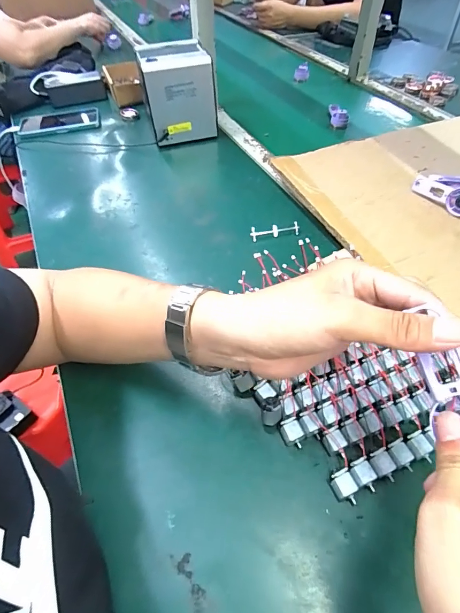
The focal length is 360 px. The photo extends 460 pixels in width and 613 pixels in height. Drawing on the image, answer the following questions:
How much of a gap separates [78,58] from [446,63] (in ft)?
3.865

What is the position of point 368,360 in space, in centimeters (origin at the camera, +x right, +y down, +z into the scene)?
(14.5, 5.6, 37.8)

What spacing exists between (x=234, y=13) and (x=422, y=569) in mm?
1805

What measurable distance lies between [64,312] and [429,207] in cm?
51.2

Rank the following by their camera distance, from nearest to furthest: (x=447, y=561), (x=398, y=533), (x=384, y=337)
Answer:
(x=447, y=561) < (x=384, y=337) < (x=398, y=533)

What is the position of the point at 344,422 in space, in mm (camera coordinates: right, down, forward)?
(108, 109, 343)

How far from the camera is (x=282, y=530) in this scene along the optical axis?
0.309m

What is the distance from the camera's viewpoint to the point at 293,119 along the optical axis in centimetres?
86.9

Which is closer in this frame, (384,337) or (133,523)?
(384,337)

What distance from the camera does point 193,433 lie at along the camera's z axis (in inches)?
14.47

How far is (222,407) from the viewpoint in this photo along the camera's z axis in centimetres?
38.1

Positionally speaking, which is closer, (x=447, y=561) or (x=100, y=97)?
(x=447, y=561)

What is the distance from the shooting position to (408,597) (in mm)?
275

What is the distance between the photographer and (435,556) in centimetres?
16.3

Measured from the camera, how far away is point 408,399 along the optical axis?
1.160 ft

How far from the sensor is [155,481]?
340 mm

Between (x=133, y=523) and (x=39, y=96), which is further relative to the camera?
(x=39, y=96)

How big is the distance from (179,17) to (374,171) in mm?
1323

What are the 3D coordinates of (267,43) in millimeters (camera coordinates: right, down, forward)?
(136, -948, 1268)

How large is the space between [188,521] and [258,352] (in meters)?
0.184

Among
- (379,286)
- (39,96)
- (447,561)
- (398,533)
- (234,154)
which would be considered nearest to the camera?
(447,561)

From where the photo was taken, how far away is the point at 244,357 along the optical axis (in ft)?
0.795
